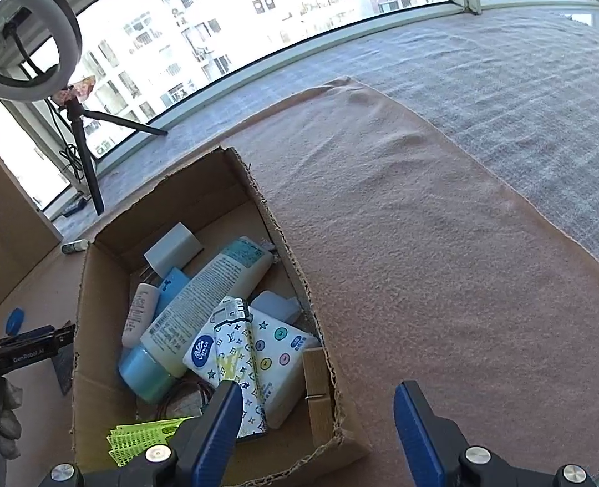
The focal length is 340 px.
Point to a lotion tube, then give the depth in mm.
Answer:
(204,303), 231 mm

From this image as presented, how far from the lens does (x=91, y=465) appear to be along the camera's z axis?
0.148 meters

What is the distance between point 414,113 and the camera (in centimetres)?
33.2

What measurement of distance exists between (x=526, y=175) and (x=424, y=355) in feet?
0.613

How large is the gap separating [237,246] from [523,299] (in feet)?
0.678

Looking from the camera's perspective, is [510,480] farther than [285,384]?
No

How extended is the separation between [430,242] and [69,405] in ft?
1.203

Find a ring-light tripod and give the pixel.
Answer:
[85, 153]

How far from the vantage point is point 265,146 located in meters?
0.398

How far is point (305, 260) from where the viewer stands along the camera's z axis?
0.262 metres

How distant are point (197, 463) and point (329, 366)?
7.7cm

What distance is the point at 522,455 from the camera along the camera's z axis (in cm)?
12.5

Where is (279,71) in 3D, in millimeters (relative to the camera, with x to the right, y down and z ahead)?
(-40, -323, 582)

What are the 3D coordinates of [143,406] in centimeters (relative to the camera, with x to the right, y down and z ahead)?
(-12.3, 12.0, 22.2)

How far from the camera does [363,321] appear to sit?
0.212 meters

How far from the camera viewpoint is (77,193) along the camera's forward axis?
0.593 m

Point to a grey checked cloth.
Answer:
[593, 126]

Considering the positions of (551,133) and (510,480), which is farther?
(551,133)

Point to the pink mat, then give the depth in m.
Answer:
(426, 270), 0.218 m

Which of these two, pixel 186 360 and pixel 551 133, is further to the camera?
pixel 551 133

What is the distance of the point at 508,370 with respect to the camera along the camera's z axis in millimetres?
157
